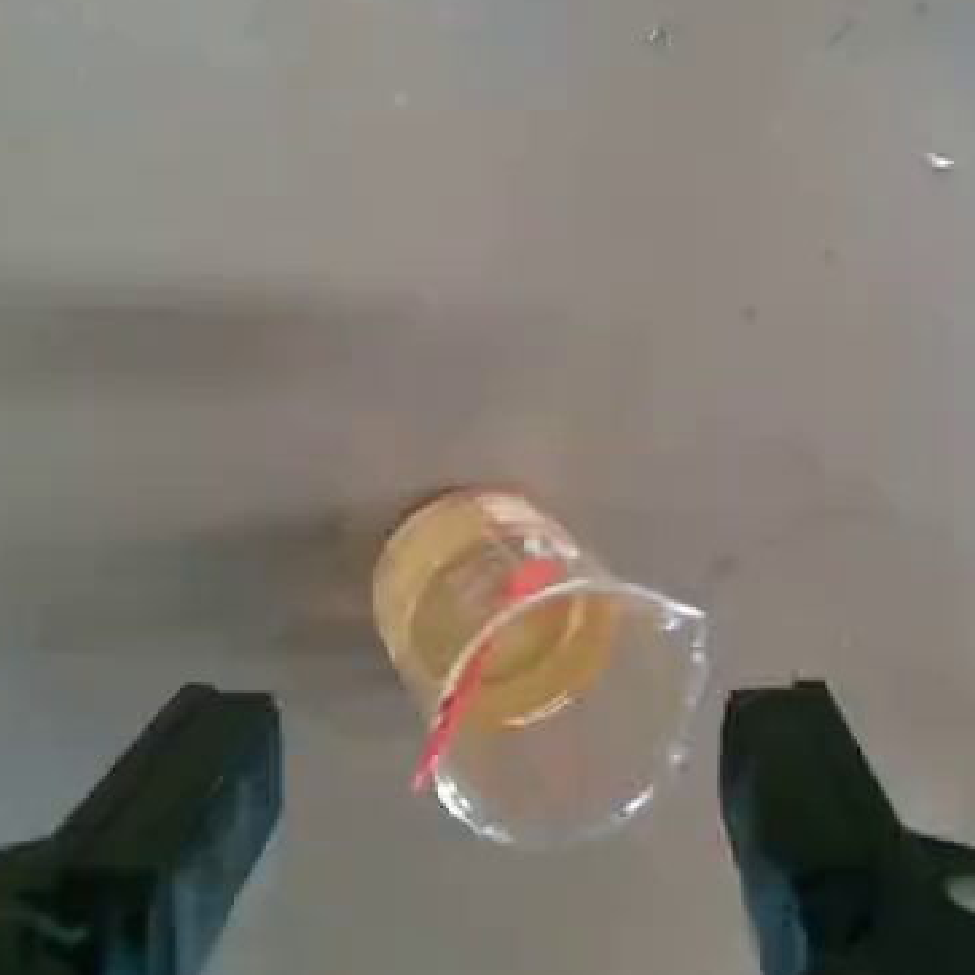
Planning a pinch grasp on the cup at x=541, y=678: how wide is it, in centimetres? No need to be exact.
8
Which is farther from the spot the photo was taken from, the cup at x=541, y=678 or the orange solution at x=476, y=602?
cup
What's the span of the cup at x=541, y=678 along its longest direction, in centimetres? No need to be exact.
11
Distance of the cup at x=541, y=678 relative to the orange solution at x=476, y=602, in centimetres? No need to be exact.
6
